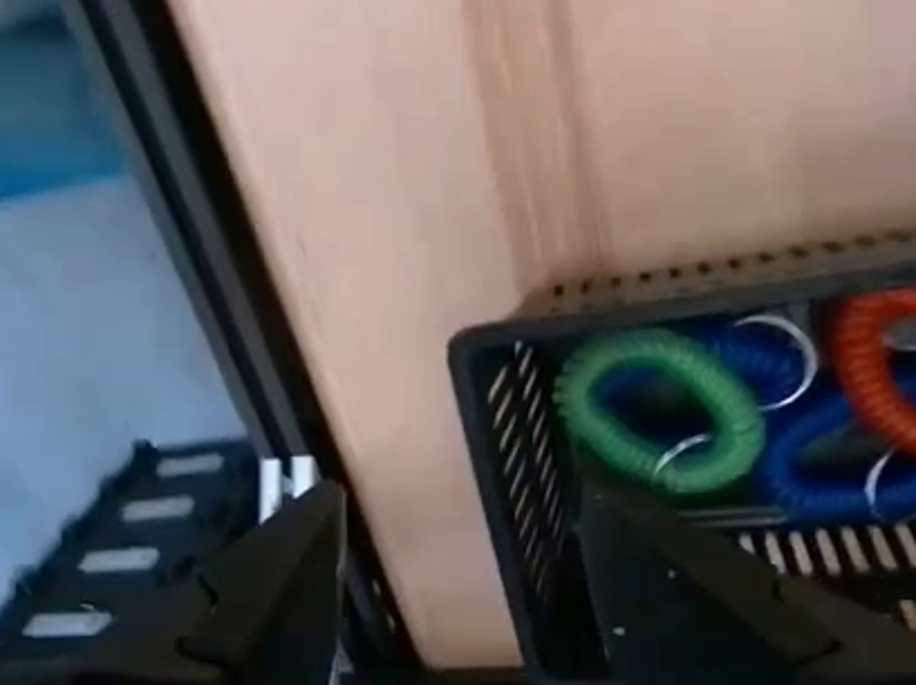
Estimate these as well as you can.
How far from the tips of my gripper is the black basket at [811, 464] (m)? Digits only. 0.142
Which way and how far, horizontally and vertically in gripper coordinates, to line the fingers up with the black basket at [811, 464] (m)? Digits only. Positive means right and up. (0.105, -0.036)
